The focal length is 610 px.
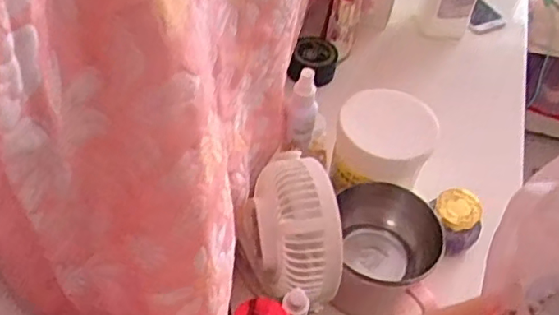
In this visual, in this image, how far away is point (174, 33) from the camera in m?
0.296

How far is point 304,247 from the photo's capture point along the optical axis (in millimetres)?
559

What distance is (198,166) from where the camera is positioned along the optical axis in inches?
13.65

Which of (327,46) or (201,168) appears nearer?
(201,168)

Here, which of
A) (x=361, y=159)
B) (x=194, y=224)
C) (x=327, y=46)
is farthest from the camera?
(x=327, y=46)

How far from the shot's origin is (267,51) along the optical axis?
0.614 m

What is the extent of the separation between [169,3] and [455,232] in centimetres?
53.3

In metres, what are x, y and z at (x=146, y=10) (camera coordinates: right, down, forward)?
(-0.061, -0.067, 0.282)

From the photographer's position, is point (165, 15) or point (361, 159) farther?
point (361, 159)

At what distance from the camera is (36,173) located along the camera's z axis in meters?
0.283

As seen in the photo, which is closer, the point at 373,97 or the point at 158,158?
the point at 158,158

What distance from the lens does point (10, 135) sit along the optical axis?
246 millimetres

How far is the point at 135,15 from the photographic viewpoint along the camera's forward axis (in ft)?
0.920

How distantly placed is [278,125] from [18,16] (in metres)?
0.492

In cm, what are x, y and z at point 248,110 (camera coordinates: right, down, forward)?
(-3.3, -4.9, 64.7)

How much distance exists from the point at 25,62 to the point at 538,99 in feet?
5.456

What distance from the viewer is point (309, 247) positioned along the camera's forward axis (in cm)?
56.0

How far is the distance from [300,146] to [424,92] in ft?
1.344

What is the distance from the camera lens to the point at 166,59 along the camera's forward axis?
29.9 cm

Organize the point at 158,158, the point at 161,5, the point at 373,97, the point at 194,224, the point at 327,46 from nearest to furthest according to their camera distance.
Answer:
the point at 161,5, the point at 158,158, the point at 194,224, the point at 373,97, the point at 327,46

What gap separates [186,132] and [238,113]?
299mm

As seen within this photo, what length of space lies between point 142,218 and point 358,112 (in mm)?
490

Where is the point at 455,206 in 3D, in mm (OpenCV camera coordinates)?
(211, 59, 731)
